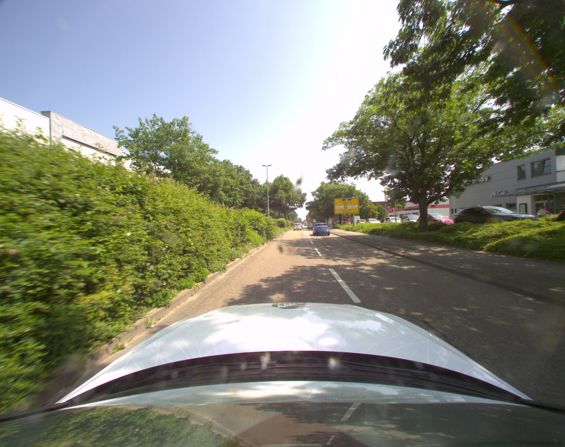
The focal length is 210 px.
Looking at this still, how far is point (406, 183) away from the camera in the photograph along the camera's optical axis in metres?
16.4

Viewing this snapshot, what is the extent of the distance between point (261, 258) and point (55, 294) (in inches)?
292

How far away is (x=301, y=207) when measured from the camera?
62.9m

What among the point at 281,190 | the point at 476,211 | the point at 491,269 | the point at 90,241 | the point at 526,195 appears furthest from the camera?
the point at 281,190

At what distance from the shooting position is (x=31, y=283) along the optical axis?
1.88m

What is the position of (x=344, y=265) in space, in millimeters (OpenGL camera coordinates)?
(2093, -1545, -7622)

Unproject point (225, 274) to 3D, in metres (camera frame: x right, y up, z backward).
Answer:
(-1.87, -1.58, -6.46)

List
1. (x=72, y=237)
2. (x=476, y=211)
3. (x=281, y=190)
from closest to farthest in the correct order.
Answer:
(x=72, y=237) → (x=476, y=211) → (x=281, y=190)

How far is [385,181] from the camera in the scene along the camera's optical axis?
18.6m

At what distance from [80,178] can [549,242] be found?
12.0m

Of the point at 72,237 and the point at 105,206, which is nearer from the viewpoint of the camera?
the point at 72,237

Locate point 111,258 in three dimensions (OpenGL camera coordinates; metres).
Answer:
(-2.26, -0.46, -2.74)

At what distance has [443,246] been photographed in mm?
10544

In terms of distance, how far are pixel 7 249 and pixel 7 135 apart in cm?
177

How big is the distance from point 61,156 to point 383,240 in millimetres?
16374

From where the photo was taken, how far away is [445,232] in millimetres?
12118

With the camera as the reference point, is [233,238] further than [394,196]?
No

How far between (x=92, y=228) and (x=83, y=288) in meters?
0.70

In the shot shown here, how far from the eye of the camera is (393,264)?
7.76 metres

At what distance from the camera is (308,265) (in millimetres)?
7794

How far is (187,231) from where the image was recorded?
15.7 feet

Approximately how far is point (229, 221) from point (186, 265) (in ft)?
14.8

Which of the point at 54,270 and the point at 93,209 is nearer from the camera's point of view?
the point at 54,270
